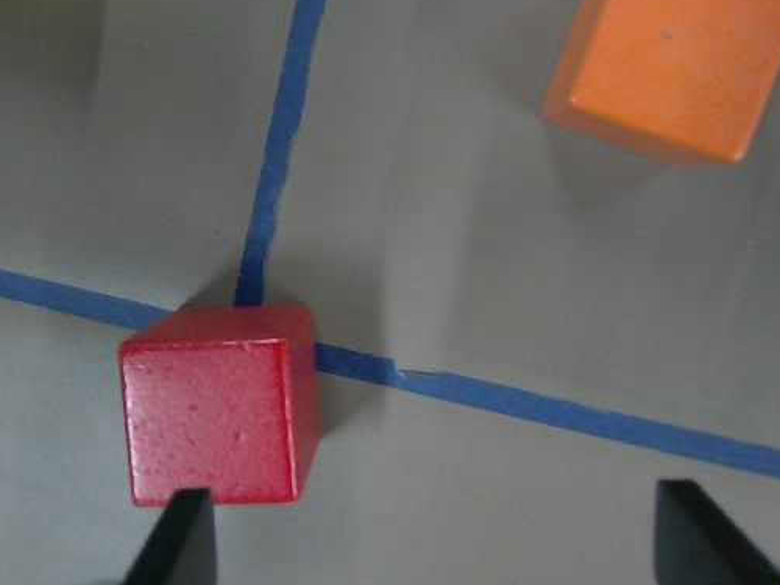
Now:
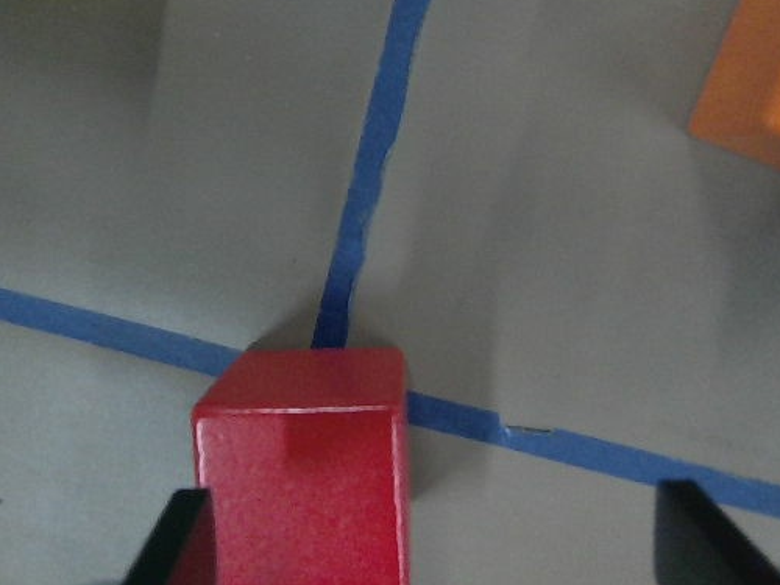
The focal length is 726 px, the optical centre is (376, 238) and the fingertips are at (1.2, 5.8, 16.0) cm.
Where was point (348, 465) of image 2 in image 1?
[248, 389]
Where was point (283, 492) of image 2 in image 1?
[194, 415]
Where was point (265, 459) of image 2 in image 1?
[179, 387]
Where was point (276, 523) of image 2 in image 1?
[188, 442]
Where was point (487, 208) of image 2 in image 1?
[377, 184]
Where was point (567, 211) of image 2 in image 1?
[443, 185]
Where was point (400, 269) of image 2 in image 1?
[306, 238]
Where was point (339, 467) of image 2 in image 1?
[241, 391]
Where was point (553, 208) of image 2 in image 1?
[432, 183]
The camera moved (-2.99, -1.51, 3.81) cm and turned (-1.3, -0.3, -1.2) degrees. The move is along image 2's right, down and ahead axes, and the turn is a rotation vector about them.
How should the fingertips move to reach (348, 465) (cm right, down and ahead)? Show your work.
Same point in image 1: (248, 389)
Lens distortion: small
Without the rotation = (248, 389) rotated by (1.3, 0.3, 1.2) degrees = (250, 369)
Disparity in x = 250 - 348 = -98 px
Pixels from centre = 250 - 376 = -126 px
Depth = (focal length * move right - pixels from centre * move ahead) / disparity = (726 * (-2.99) - (-126) * 3.81) / (-98) = (-2170.74 - (-480.06)) / (-98) = -1690.68 / (-98) = 17.3 cm
Right of the camera = (x - centre x) * depth / focal length = (348 - 376) * 17.3 / 726 = -0.7 cm
Down from the camera = (y - centre y) * depth / focal length = (465 - 238) * 17.3 / 726 = 5.4 cm
Offset = (right, down, depth) - fingertips = (-0.7, 5.4, 17.3) - (1.2, 5.8, 16.0) = (-1.9, -0.4, 1.3) cm
Would the fingertips close on that exact spot? maybe
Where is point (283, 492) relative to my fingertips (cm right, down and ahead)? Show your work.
Same point in image 1: (194, 415)
Lens distortion: small
Without the rotation = (194, 415) rotated by (1.3, 0.3, 1.2) degrees = (195, 394)
Disparity in y = 394 - 492 = -98 px
Pixels from centre = 394 - 238 = 156 px
Depth = (focal length * move down - pixels from centre * move ahead) / disparity = (726 * (-1.51) - 156 * 3.81) / (-98) = (-1096.26 - 594.36) / (-98) = -1690.62 / (-98) = 17.3 cm
Right of the camera = (x - centre x) * depth / focal length = (283 - 376) * 17.3 / 726 = -2.2 cm
Down from the camera = (y - centre y) * depth / focal length = (492 - 238) * 17.3 / 726 = 6.1 cm
Offset = (right, down, depth) - fingertips = (-2.2, 6.1, 17.3) - (1.2, 5.8, 16.0) = (-3.4, 0.3, 1.3) cm
Would the fingertips close on that exact spot? maybe
